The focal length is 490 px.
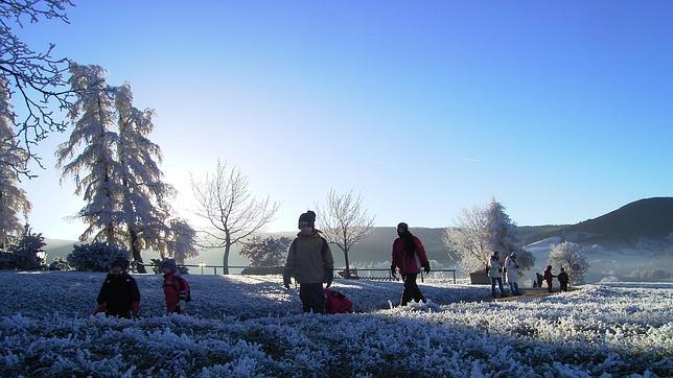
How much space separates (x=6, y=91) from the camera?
843cm

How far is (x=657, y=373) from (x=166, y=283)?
7.95m

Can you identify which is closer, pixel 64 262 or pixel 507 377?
pixel 507 377

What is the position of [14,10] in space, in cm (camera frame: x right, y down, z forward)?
(-517, -286, 790)

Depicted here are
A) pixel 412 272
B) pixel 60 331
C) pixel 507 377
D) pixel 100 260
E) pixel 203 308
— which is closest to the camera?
pixel 507 377

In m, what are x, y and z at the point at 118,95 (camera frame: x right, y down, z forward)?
(-14.02, -6.02, 31.67)

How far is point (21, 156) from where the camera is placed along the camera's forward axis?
27.6 m

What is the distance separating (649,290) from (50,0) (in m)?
22.4

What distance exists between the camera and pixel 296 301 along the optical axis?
16766mm

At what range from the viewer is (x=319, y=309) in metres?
8.18

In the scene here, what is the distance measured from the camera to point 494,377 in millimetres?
3738

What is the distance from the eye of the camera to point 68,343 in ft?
13.9

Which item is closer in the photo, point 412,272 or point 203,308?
point 412,272

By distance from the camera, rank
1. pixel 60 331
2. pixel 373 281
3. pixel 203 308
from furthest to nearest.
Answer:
1. pixel 373 281
2. pixel 203 308
3. pixel 60 331

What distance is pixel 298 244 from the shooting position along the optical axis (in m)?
8.17

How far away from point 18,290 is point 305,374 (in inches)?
569

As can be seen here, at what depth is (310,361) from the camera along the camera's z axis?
4.21 meters

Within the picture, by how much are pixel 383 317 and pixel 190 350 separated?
282cm

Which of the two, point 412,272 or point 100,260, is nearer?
point 412,272

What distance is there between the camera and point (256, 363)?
13.2ft

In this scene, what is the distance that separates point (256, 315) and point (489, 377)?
1148 centimetres

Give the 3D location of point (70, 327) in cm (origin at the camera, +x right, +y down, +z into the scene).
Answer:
(-271, 141, 502)

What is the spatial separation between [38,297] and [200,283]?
283 inches
